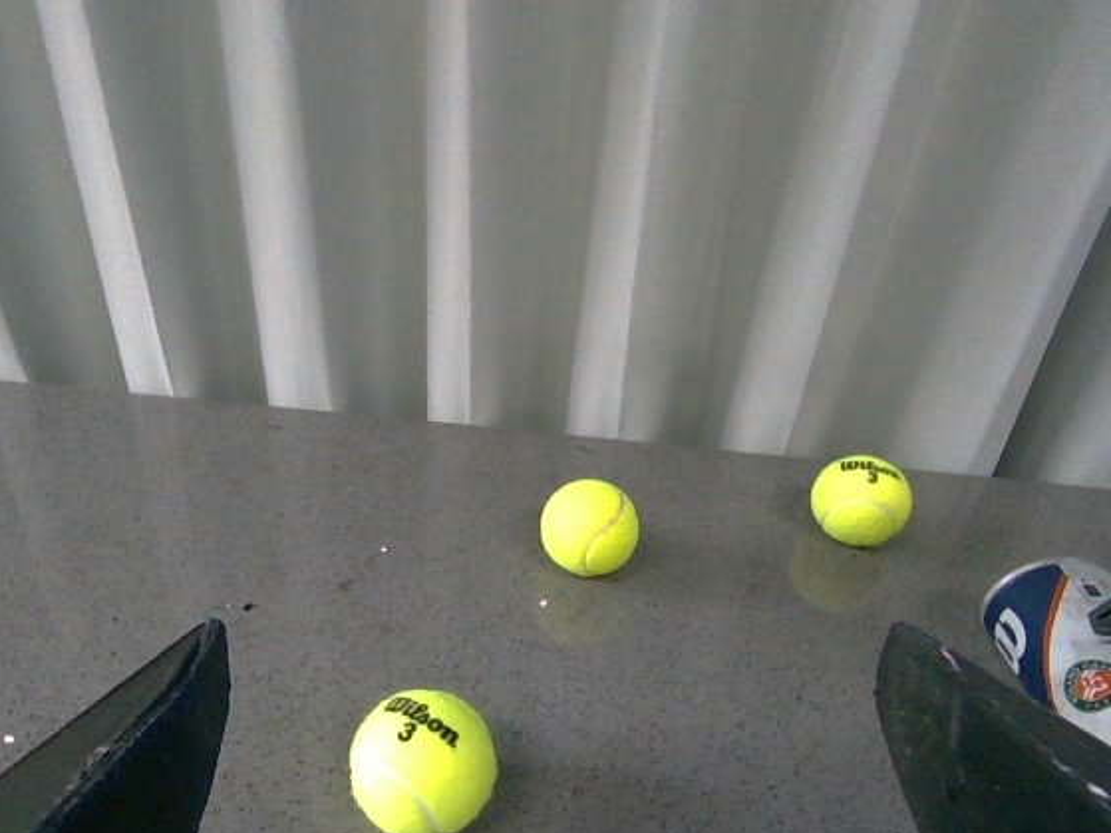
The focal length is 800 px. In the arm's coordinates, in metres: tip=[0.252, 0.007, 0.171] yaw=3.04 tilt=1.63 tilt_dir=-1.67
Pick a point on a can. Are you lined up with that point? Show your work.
Can: pixel (1062, 641)
Going straight down, the gripper lands: below the picture
Gap right in the picture ≈ 0.303 m
Gap up in the picture ≈ 0.247 m
Picture right, in the arm's axes = (cos(yaw), sin(yaw)) = (cos(3.04), sin(3.04)) = (-0.995, 0.101)
Picture up, in the arm's axes = (-sin(yaw), cos(yaw)) = (-0.101, -0.995)
Move = gap right × picture right + gap up × picture up = 0.303 × (-0.995, 0.101) + 0.247 × (-0.101, -0.995) = (-0.326, -0.215) m
New position = tip + move = (0.252, 0.007) + (-0.326, -0.215) = (-0.074, -0.208) m
Distance to move = √((-0.326)² + (-0.215)²) = 0.391 m
Lined up (within 0.02 m)? 0.391 ≥ 0.02, so no
